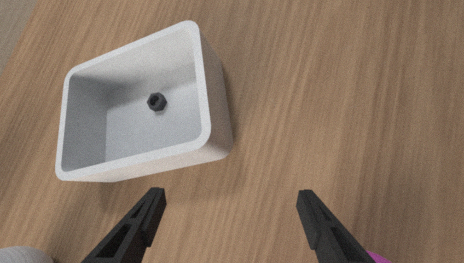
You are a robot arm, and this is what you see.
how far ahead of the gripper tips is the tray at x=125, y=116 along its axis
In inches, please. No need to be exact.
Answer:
4 in more.
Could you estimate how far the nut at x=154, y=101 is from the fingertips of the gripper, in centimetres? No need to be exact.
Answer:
My estimate: 12 cm.
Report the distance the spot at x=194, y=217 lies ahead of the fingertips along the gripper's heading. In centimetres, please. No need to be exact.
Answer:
4 cm in the pointing direction.
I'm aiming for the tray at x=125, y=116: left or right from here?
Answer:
Easy: left.
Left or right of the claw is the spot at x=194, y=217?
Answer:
My answer: left.
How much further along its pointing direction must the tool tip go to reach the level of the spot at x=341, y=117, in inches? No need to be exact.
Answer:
The spot at x=341, y=117 is 2 in ahead.
